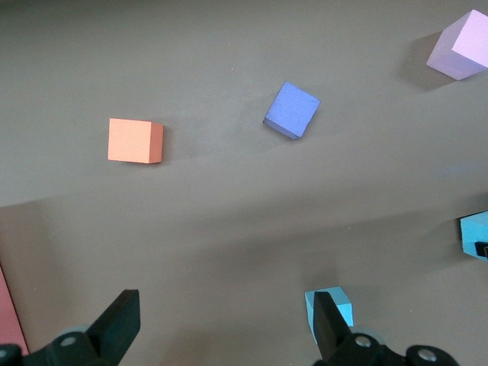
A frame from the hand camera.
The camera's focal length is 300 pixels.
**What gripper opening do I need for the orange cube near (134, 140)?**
Around 7.8 cm across.

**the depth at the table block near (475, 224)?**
I'd say 45.5 cm.

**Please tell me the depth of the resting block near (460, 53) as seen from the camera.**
Depth: 41.2 cm.

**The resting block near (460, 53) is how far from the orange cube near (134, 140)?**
~47.5 cm

